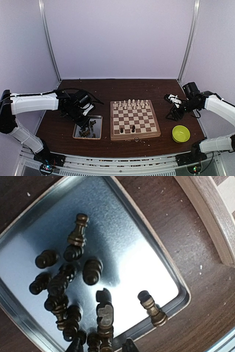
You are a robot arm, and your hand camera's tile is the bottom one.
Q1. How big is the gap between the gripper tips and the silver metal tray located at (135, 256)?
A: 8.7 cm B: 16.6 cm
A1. A

